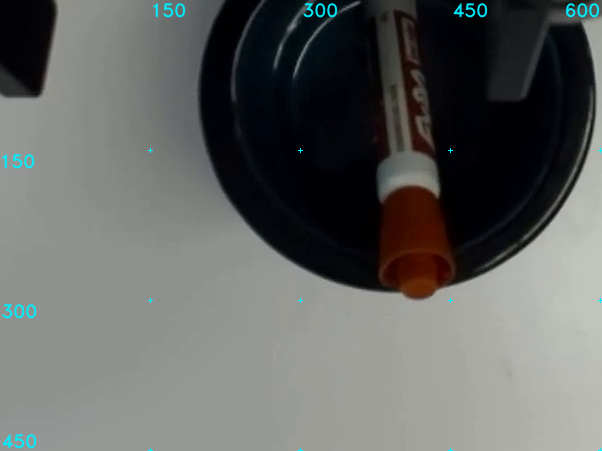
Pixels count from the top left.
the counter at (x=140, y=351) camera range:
32.4 cm
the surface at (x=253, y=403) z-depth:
32.1 cm
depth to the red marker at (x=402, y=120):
22.5 cm
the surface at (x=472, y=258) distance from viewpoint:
21.2 cm
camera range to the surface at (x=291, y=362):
31.8 cm
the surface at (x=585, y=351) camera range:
30.3 cm
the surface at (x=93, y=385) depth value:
32.8 cm
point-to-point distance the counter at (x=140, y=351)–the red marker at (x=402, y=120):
15.2 cm
